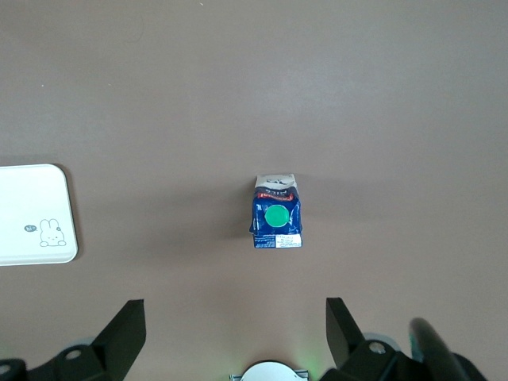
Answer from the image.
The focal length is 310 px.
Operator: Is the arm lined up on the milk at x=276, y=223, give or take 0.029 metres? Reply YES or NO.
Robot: NO
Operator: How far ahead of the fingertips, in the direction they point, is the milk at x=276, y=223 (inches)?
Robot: Something like 10.9 inches.
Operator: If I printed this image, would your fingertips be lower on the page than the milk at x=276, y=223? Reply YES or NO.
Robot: YES.
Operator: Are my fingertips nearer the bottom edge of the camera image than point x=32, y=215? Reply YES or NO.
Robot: YES.
